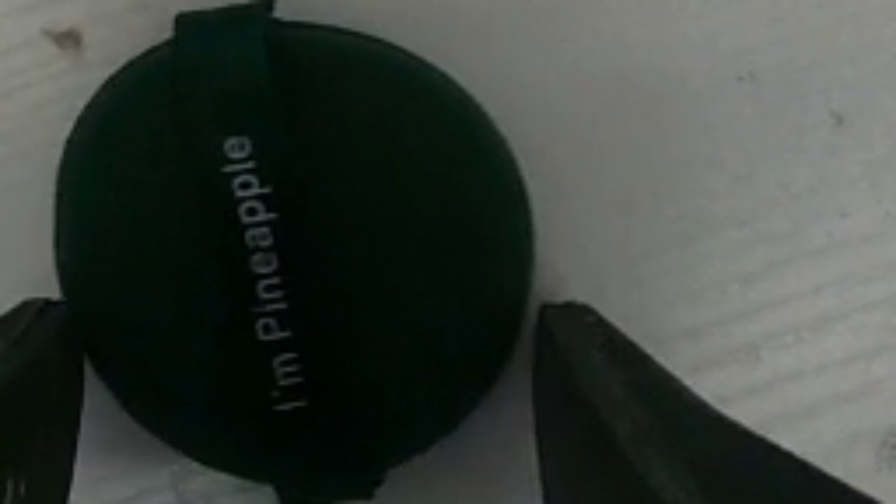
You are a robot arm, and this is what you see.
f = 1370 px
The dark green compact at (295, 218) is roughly 5.1 centimeters across.
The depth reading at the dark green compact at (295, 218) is 13.9 centimeters.
